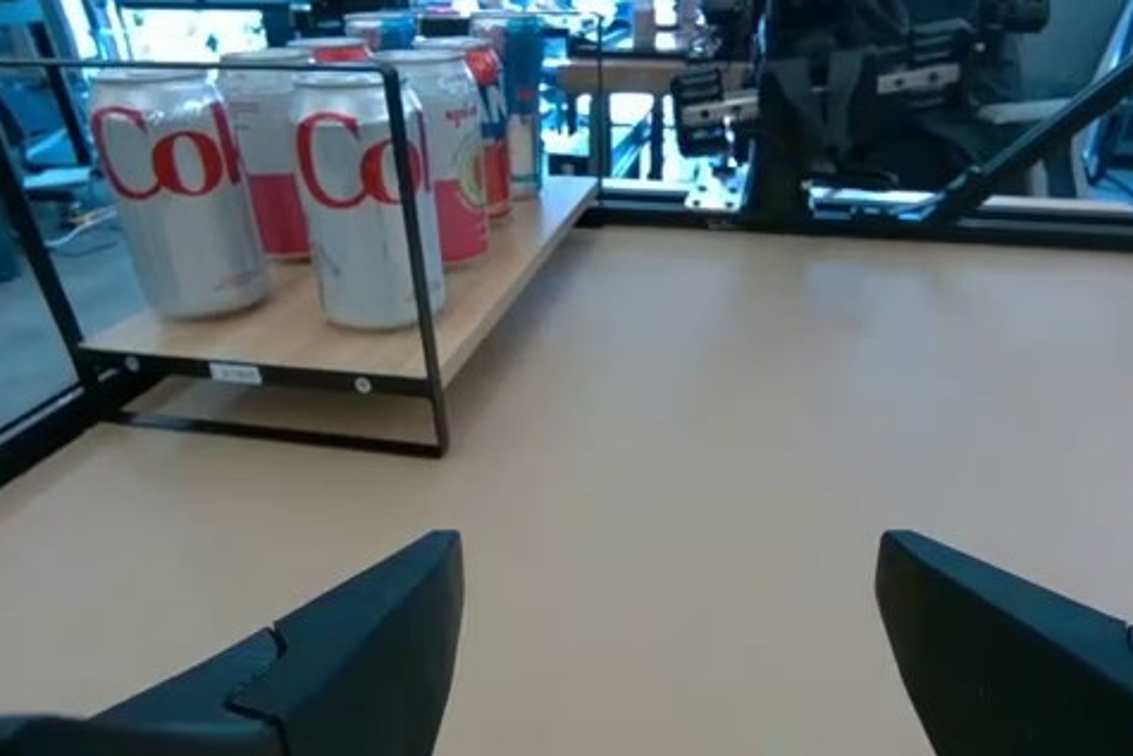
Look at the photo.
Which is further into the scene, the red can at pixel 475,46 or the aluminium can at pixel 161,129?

The red can, it's more distant.

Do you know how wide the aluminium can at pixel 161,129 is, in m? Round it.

Somewhere near 0.06 m.

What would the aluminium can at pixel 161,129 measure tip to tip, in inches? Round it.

5 in end to end.

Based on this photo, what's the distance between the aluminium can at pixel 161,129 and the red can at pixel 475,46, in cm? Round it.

Looks like 20 cm.

